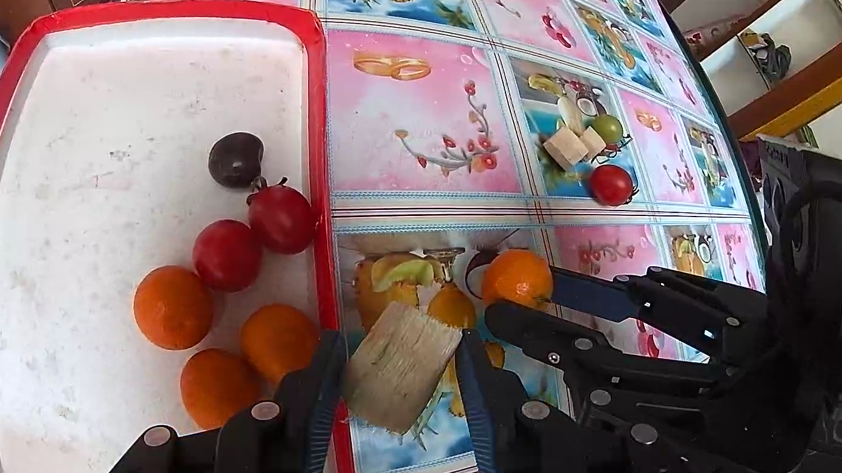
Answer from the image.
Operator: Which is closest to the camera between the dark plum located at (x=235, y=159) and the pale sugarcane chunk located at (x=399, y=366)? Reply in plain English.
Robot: In this photo, of the dark plum located at (x=235, y=159) and the pale sugarcane chunk located at (x=399, y=366), the one closer to the camera is the pale sugarcane chunk.
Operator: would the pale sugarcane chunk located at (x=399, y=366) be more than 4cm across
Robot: No
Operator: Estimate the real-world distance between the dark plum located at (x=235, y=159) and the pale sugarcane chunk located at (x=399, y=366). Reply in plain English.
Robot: distance from the dark plum located at (x=235, y=159) to the pale sugarcane chunk located at (x=399, y=366) is roughly 120mm
